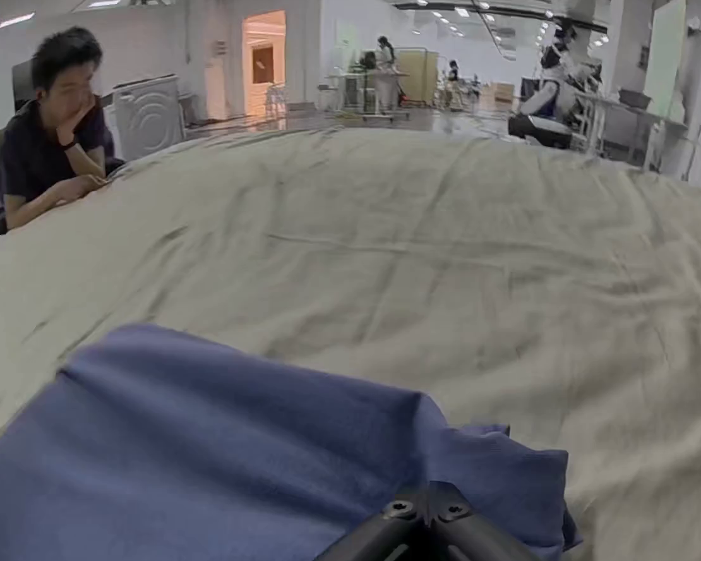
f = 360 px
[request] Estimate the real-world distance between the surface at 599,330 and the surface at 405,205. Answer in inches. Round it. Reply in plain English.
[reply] In the real scene, the surface at 599,330 and the surface at 405,205 are separated by 10 inches, point to point.
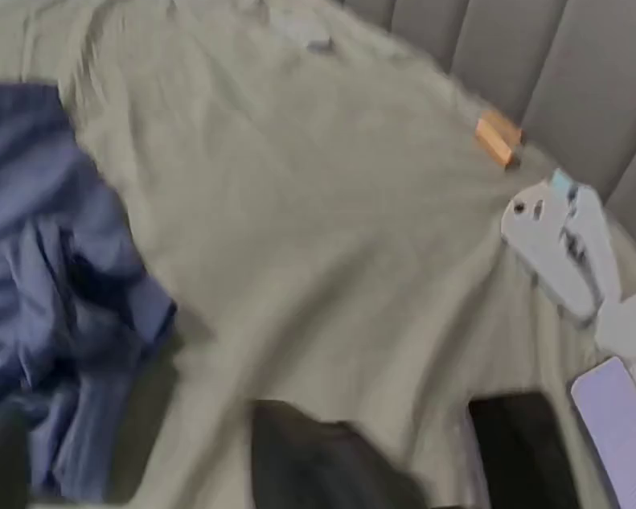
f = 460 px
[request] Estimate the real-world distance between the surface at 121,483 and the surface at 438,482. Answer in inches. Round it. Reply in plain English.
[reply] In the real scene, the surface at 121,483 and the surface at 438,482 are separated by 6 inches, point to point.
